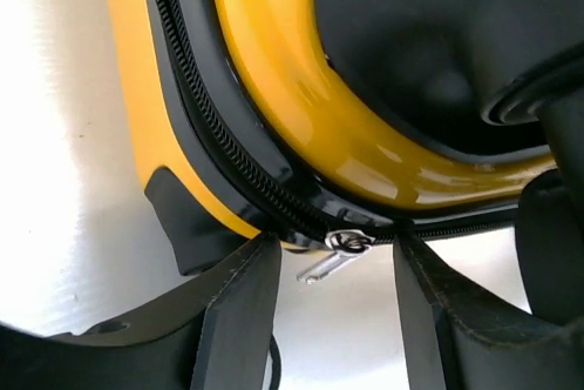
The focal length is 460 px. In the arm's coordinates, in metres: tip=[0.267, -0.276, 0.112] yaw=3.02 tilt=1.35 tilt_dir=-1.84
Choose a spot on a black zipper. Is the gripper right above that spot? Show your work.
Black zipper: at (197, 123)
Where the gripper would land: (334, 238)
Gap right in the image: about -0.048 m
Gap up in the image: about 0.029 m
Image right, in the arm's axes = (cos(yaw), sin(yaw)) = (cos(3.02), sin(3.02)) = (-0.993, 0.121)
Image up, in the arm's axes = (-sin(yaw), cos(yaw)) = (-0.121, -0.993)
Move = gap right * image right + gap up * image up = -0.048 * (-0.993, 0.121) + 0.029 * (-0.121, -0.993) = (0.044, -0.035) m
Target = tip + move = (0.267, -0.276) + (0.044, -0.035) = (0.311, -0.311) m
Length of the move = sqrt(0.044^2 + (-0.035)^2) = 0.056 m
Lined up (within 0.02 m)? 0.056 >= 0.02, so no
